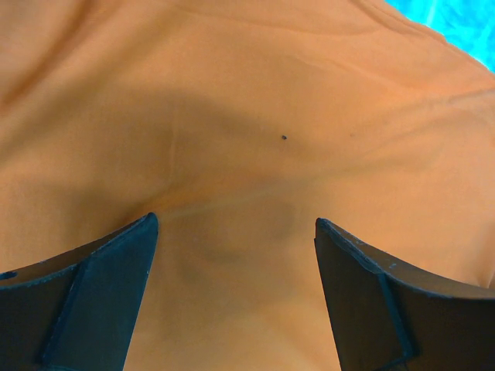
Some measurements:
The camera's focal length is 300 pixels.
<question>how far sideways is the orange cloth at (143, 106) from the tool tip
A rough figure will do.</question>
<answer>Close to 4 centimeters left.</answer>
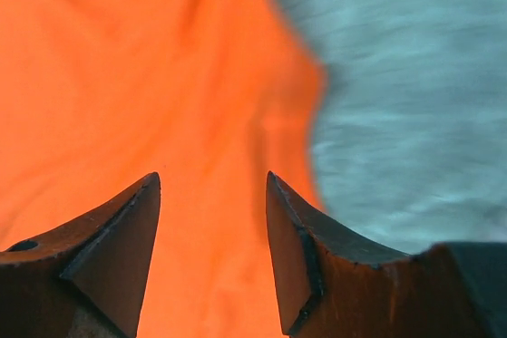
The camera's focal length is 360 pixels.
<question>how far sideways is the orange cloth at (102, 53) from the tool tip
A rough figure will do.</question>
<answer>Close to 8 centimeters left.</answer>
